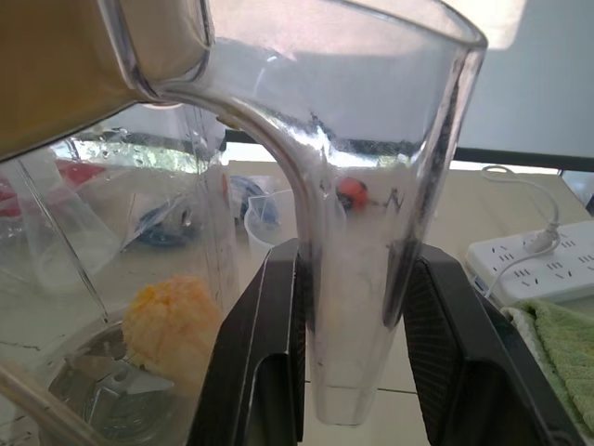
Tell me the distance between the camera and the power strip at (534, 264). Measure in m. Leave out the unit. 0.411
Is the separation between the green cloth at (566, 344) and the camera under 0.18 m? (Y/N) N
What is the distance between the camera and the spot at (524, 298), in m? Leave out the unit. 0.376
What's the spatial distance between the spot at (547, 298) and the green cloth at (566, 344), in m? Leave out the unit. 0.061
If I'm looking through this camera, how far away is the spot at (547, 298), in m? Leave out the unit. 0.383
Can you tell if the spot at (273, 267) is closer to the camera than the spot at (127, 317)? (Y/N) Y
